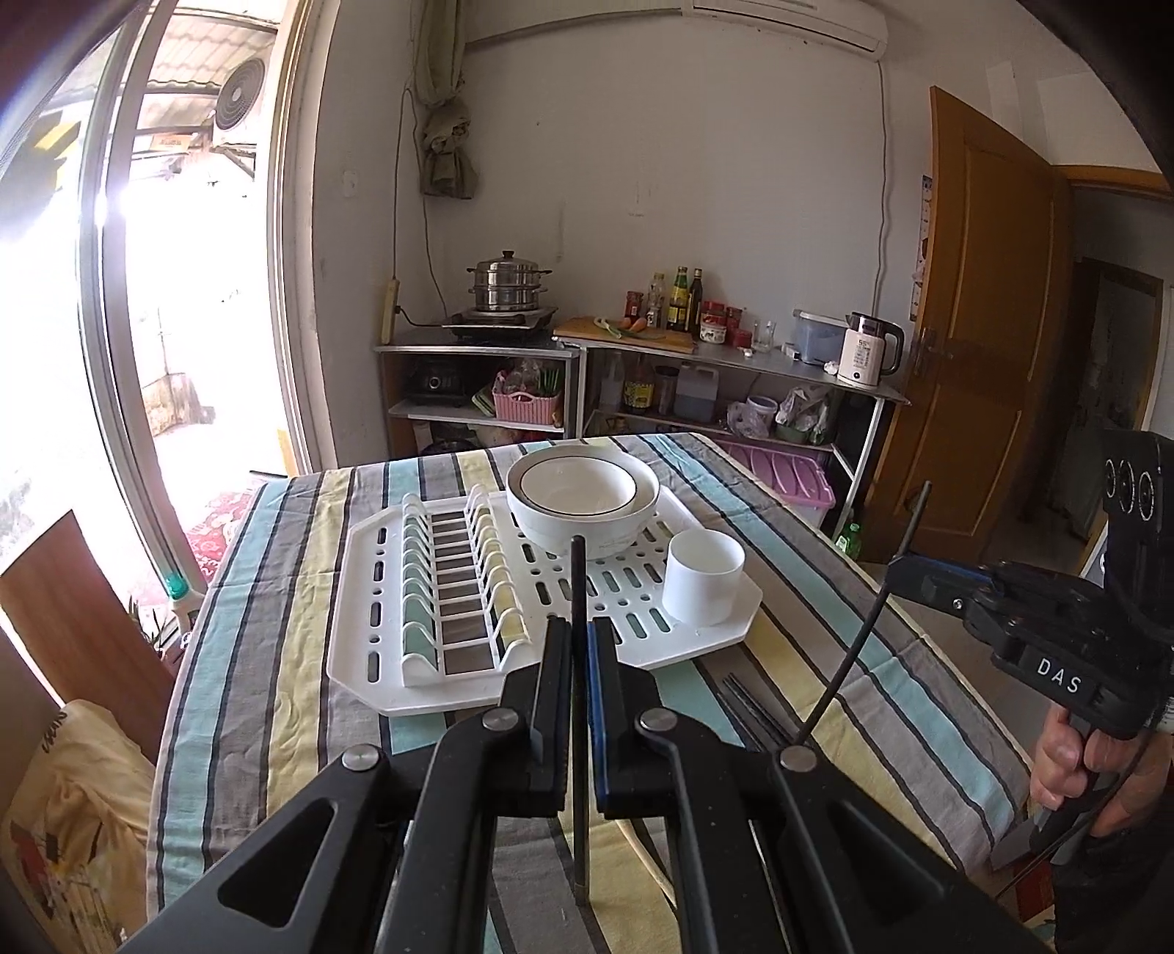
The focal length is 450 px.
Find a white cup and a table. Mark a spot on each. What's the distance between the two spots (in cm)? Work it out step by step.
White cup: pixel (703, 577), depth ≈ 35.9 cm
Table: pixel (294, 661), depth ≈ 32.6 cm
Difference in the image plane ≈ 36.3 cm
Depth difference = 35.9 - 32.6 = 3.3 cm
Total distance = √(difference in the image plane² + depth difference²) = √(36.3² + 3.3²) = 36.4 cm
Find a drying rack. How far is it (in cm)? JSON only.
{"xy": [412, 661], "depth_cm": 30.5}
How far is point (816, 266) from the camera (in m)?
1.404
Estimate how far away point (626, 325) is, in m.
1.452
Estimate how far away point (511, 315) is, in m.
1.402
